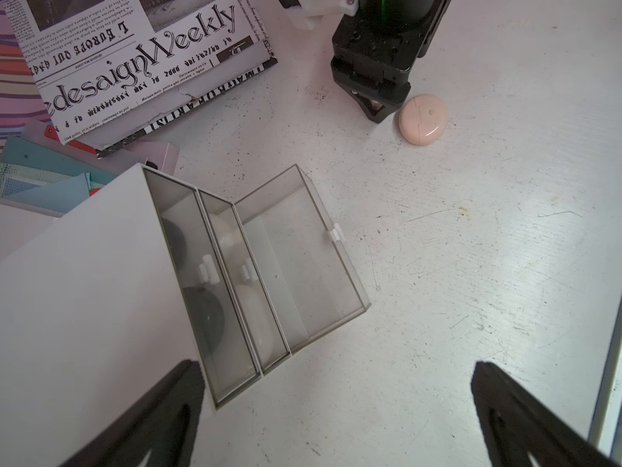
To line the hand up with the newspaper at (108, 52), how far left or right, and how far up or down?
27.2 centimetres to the left, 12.2 centimetres up

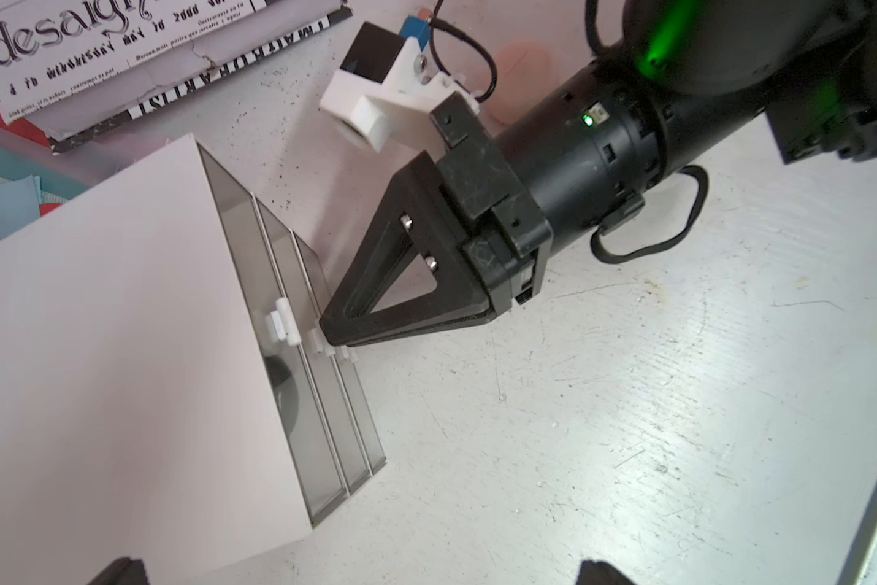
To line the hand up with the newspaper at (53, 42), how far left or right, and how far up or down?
21.7 centimetres to the left, 13.6 centimetres up

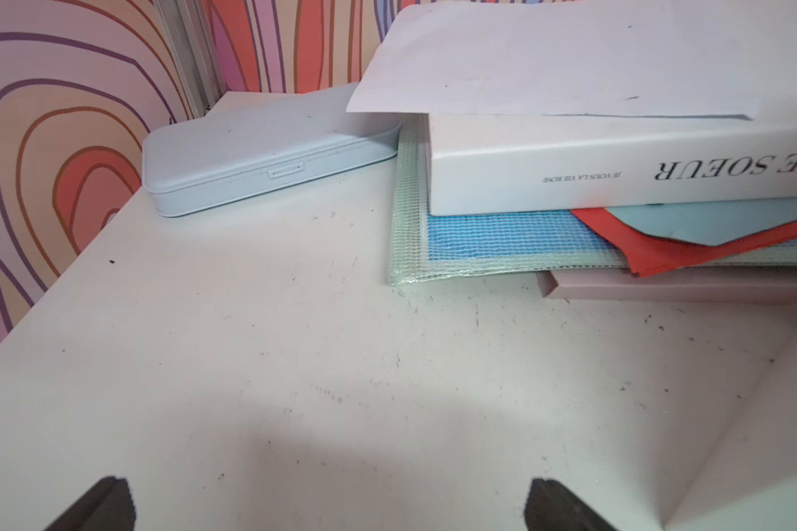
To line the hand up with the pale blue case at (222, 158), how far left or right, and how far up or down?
9.0 centimetres to the left, 4.0 centimetres up

